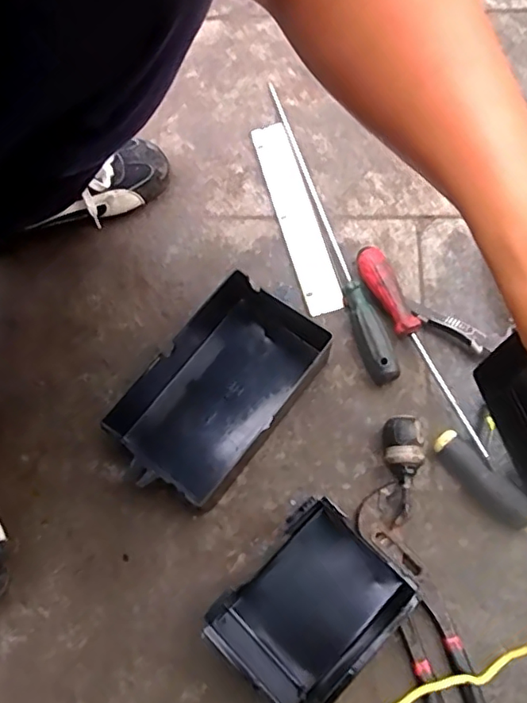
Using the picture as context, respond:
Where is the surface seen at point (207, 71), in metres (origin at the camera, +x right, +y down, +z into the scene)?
(-0.071, -0.355, 0.724)

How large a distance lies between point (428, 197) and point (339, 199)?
10.3 centimetres

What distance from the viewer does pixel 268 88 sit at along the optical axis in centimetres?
70.8

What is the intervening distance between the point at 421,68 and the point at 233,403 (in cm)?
37.5

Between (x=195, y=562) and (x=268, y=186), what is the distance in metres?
0.42

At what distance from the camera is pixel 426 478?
1.797 feet

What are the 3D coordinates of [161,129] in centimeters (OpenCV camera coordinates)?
(-12.4, -27.0, 69.3)

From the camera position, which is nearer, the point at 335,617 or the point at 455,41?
the point at 455,41

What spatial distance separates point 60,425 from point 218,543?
0.20 m

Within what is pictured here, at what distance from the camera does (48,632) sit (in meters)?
0.52

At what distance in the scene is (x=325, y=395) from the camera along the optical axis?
1.896ft

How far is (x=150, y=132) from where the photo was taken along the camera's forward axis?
2.263ft

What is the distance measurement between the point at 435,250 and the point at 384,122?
1.175ft

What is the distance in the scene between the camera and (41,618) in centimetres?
52.2

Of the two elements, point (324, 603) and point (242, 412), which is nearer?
point (324, 603)

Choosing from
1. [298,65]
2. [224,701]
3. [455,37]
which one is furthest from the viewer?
[298,65]

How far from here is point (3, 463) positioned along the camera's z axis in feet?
1.86

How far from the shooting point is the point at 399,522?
52.6 centimetres

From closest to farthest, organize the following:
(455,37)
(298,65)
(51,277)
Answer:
(455,37)
(51,277)
(298,65)

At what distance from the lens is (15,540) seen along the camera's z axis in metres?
0.54

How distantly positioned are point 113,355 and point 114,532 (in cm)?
18.2

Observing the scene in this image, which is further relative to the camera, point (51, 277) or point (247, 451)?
point (51, 277)

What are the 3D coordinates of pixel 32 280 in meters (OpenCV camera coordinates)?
(-0.265, -0.081, 0.647)
